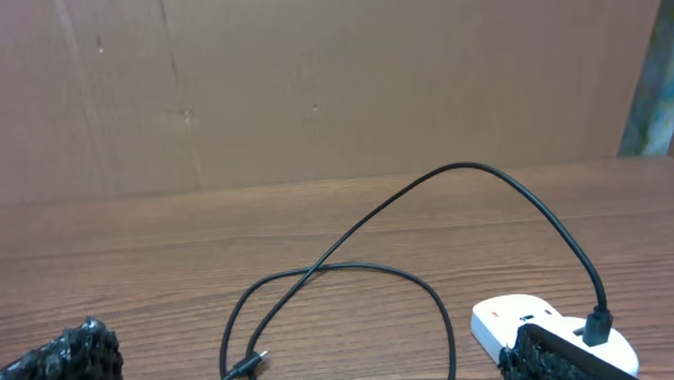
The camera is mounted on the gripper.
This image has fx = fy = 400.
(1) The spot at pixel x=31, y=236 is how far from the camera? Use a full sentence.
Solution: The camera is separated from the spot at pixel x=31, y=236 by 526 mm.
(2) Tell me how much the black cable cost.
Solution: I can't tell what the cable cost from the photo.
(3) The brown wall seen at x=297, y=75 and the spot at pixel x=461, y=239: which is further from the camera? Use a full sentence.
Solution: As for the brown wall seen at x=297, y=75 and the spot at pixel x=461, y=239, the farther away is the brown wall seen at x=297, y=75.
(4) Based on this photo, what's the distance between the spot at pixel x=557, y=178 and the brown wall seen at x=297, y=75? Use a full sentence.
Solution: The vector from the spot at pixel x=557, y=178 to the brown wall seen at x=297, y=75 has a length of 402 mm.
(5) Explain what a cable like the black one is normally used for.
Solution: It is normally used to carry power or data between devices.
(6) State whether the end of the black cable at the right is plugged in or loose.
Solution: It is plugged in.
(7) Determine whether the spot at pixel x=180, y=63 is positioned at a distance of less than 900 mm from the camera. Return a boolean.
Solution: True
